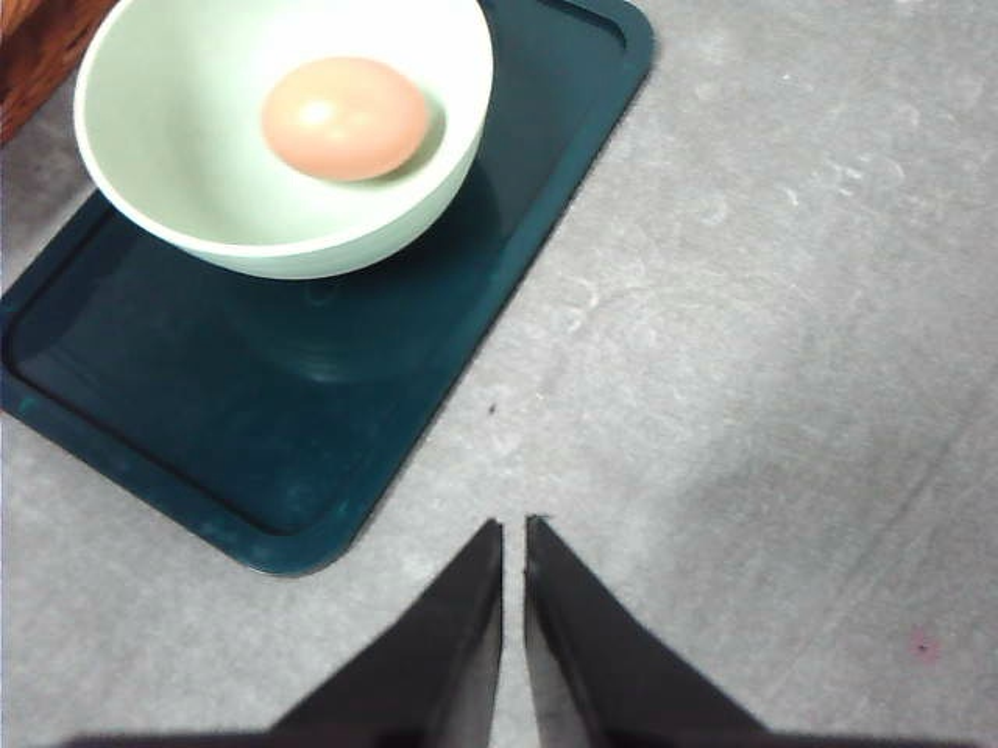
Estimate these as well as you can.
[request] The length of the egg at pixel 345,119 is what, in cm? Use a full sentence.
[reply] Based on the photo, the length of the egg at pixel 345,119 is estimated at 6.1 cm.
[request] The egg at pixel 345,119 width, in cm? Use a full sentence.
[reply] The egg at pixel 345,119 has a width of 4.3 cm.
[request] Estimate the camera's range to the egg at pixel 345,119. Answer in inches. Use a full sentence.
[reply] From where the picture was taken, the egg at pixel 345,119 is about 9.7 in away.
